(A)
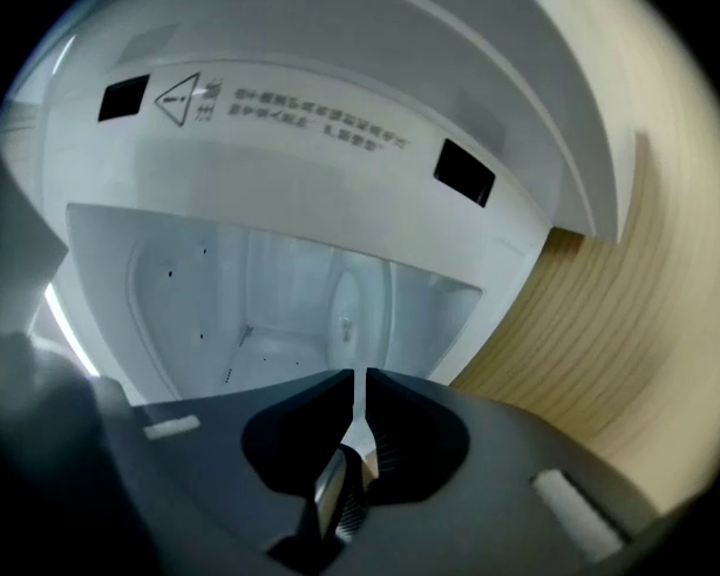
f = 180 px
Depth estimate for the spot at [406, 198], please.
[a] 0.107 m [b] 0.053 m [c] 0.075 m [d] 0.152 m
b
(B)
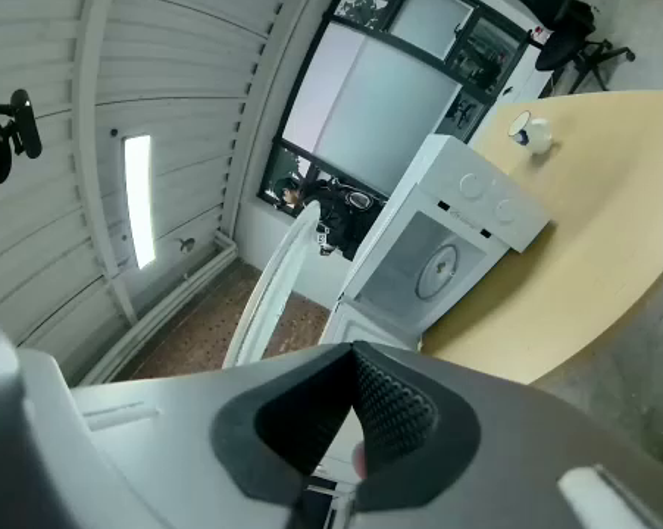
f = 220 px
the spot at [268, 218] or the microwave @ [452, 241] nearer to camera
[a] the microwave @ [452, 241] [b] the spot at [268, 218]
a
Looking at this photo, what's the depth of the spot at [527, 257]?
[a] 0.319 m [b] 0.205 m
a
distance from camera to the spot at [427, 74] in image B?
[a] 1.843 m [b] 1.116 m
a
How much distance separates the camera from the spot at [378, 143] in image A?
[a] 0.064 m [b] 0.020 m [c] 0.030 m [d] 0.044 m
d
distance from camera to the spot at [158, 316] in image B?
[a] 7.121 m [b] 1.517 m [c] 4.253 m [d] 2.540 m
d
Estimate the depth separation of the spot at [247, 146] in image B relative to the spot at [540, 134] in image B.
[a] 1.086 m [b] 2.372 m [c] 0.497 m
b
